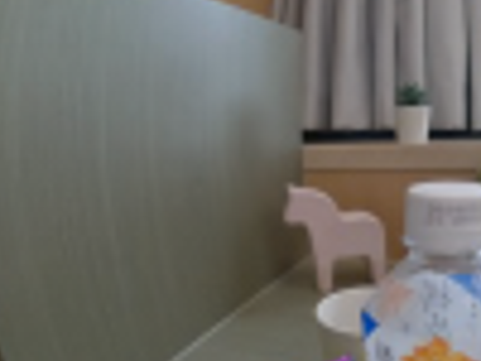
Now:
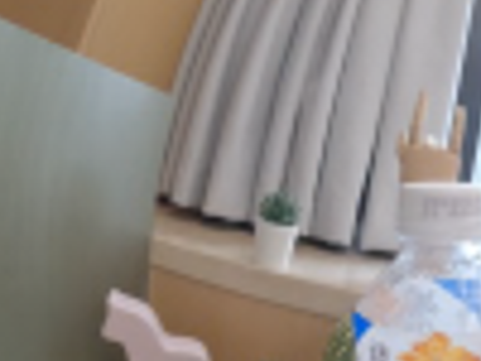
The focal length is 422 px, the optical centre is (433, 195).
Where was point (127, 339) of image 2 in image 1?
[309, 218]
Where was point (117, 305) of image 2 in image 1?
[296, 192]
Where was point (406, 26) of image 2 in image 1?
out of view
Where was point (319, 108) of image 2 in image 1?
[414, 22]
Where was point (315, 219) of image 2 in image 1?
[429, 113]
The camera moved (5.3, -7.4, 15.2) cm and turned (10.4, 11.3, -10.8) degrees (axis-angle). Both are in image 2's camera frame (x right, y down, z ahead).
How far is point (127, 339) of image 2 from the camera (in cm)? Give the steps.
Same point in image 1: (309, 218)
Lens distortion: too large to triangulate
Estimated depth: about 35.1 cm
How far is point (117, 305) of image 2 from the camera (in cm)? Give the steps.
Same point in image 1: (296, 192)
Lens distortion: too large to triangulate
Estimated depth: about 34.7 cm
